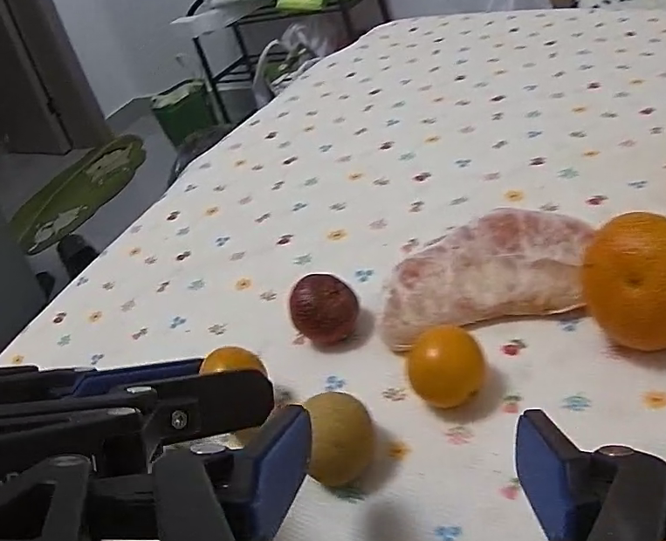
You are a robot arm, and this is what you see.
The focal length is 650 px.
### Order point 603,184 and point 42,394 by distance to the camera: which is closest? Answer in JSON.
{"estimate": "point 42,394"}

### Point 486,330 — depth, in inches? Answer in JSON.
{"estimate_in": 8.8}

### Find the distance between point 543,448 and the camera. Give it in inches. Answer in JSON.
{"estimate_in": 4.3}

### Measure point 603,184 to point 486,330, straight line. Give it in inches. Answer in JSON.
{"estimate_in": 3.8}

### From the camera, how far is point 620,193, in inches? Answer in JSON.
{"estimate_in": 10.1}

### Range to point 41,199, in inches? Answer in JSON.
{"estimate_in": 96.6}

